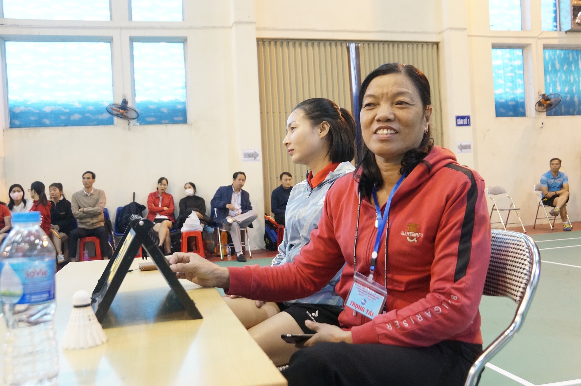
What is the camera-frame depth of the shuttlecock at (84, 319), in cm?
77.7
